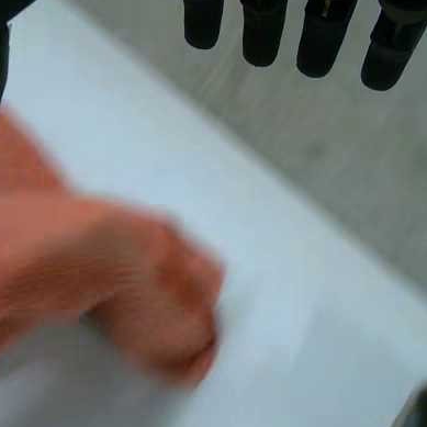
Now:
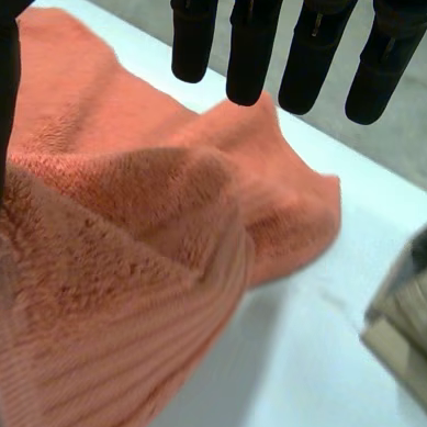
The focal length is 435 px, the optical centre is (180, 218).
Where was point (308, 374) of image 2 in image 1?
out of view
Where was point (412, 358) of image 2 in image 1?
out of view
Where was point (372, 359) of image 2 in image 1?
out of view
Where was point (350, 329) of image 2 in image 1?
out of view
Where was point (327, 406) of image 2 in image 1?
out of view
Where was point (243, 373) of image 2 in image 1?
out of view
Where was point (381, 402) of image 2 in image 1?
out of view
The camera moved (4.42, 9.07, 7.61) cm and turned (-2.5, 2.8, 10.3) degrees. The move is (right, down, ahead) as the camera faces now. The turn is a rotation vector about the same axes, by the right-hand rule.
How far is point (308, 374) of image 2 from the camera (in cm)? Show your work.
Match in image 1: out of view, so can't triangulate
Depth by eye: about 20.0 cm
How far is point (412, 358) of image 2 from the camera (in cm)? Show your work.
Match in image 1: out of view, so can't triangulate
Depth by eye: about 22.0 cm
